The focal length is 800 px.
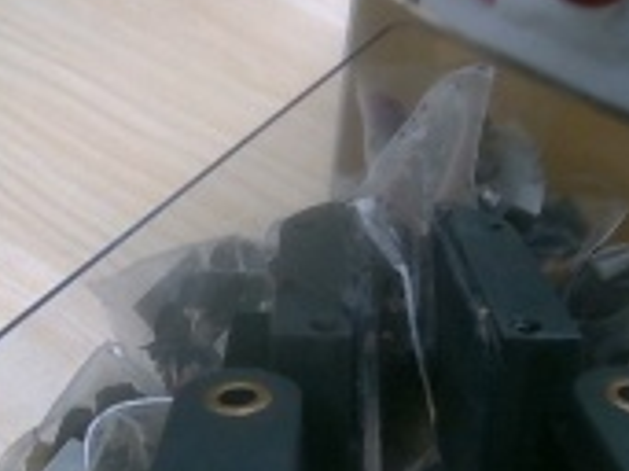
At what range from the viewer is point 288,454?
63 mm

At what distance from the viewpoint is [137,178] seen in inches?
11.33

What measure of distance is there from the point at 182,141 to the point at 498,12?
6.76 inches

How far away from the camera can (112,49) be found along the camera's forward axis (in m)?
0.346

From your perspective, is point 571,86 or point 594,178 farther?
point 594,178

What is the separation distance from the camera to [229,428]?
2.62 inches

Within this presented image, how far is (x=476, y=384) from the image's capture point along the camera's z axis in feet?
0.258

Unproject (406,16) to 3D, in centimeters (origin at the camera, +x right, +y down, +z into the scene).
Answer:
(2.1, -4.9, 17.9)

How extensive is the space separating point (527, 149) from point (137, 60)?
0.206 metres

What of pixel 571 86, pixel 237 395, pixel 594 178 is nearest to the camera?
pixel 237 395

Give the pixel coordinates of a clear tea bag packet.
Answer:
(421,167)

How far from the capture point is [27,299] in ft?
0.799

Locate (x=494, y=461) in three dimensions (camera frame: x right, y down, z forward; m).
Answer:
(0.017, 0.022, 0.077)

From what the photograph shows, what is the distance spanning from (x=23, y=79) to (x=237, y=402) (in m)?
0.286

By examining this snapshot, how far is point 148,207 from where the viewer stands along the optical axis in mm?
277

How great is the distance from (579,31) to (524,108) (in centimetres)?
3.1

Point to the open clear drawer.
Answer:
(90, 307)

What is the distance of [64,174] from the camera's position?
285mm
